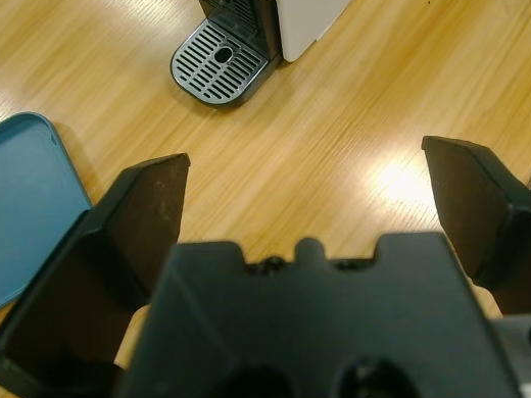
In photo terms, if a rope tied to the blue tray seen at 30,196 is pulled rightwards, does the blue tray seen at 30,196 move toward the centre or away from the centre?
Toward the centre
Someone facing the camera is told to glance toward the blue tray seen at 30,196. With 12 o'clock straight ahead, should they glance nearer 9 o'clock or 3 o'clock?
3 o'clock
